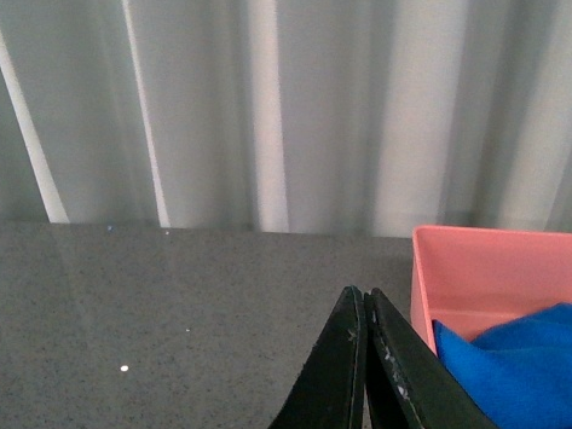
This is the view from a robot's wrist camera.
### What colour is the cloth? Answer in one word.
Blue

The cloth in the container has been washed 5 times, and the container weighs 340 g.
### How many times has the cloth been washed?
The cloth has been washed 5 times.

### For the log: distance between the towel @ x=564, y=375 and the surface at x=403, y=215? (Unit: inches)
13.0

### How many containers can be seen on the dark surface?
Just one

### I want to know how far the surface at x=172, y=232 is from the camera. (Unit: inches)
26.7

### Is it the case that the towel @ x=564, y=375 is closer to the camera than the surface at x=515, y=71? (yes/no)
Yes.

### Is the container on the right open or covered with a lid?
Open, with no lid

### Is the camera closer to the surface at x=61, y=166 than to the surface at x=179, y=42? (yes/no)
No.

